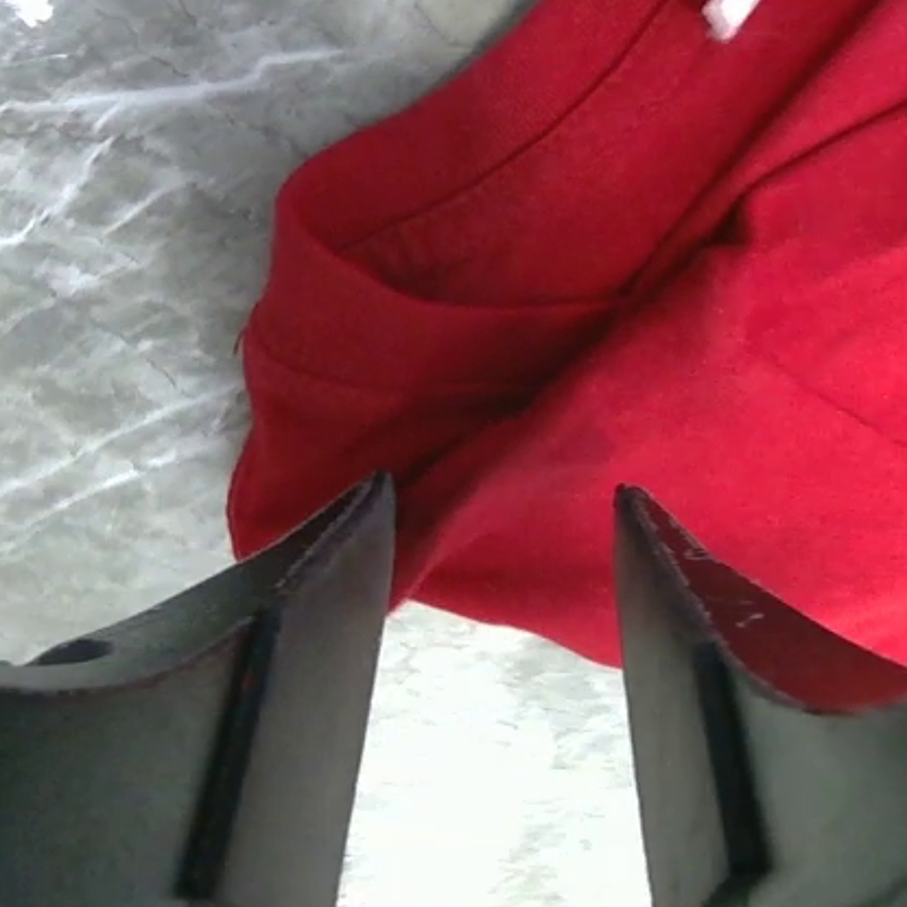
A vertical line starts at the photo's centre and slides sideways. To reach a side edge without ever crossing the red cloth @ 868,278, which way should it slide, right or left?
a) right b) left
b) left
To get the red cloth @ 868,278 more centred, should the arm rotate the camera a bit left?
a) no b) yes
a) no
